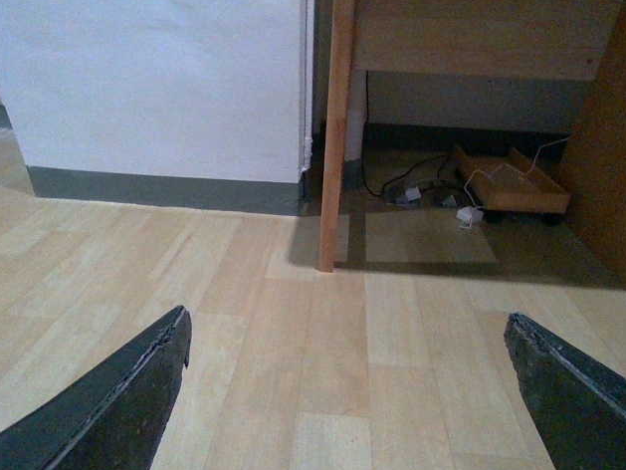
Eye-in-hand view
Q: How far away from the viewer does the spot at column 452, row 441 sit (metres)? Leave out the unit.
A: 0.607
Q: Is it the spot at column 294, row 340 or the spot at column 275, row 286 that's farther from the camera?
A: spot at column 275, row 286
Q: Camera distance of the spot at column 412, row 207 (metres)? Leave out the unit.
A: 1.305
